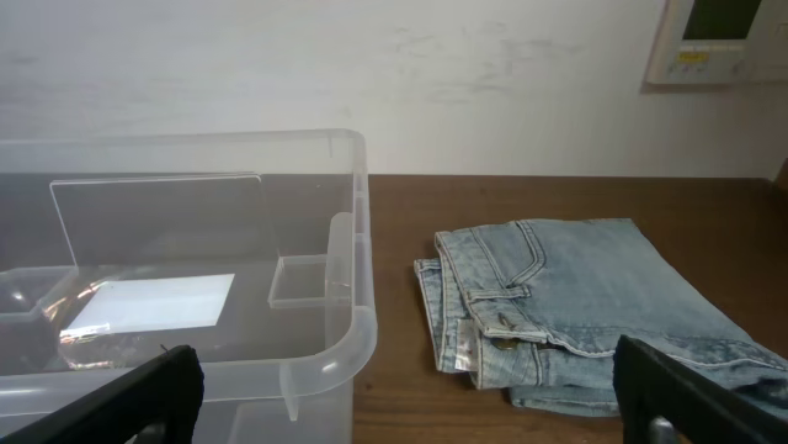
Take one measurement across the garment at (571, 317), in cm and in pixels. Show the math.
Physical span ≈ 22.1 cm
Endpoints: (427, 317), (727, 317)
Apparent span = 727 − 427 = 300 px
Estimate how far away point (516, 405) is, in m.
0.273
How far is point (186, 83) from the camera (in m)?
0.580
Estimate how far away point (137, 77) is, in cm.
57.6
